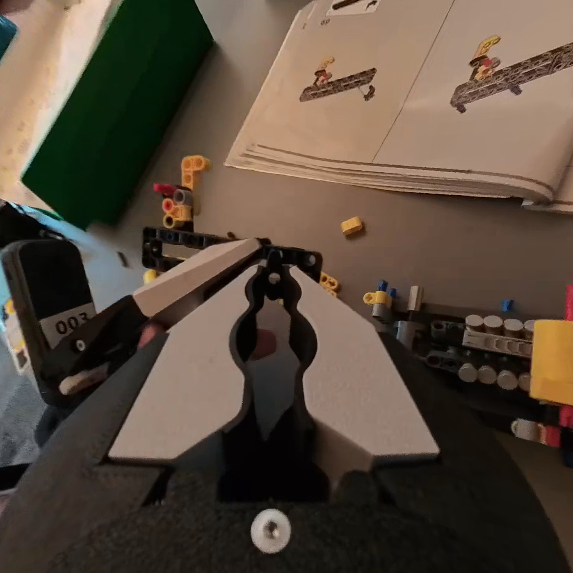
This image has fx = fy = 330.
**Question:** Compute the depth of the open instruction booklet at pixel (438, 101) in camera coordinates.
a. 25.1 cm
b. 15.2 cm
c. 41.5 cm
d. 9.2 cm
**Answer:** a

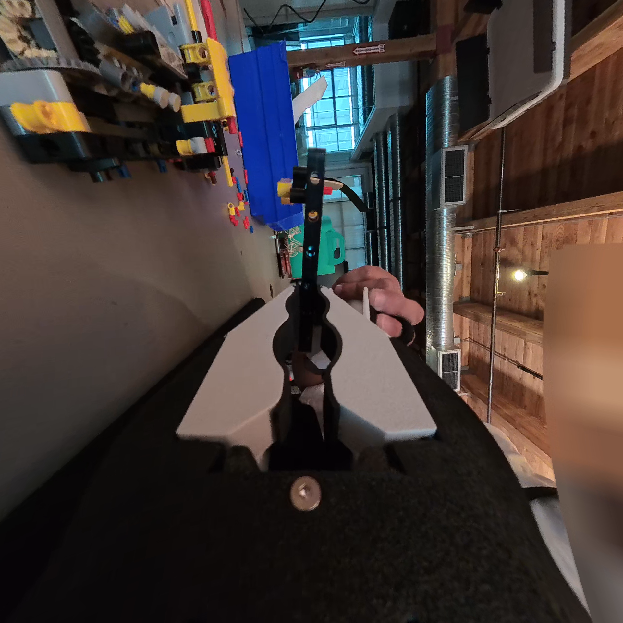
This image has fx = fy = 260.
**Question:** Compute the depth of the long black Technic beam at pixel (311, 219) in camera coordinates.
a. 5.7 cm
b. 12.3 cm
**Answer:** b

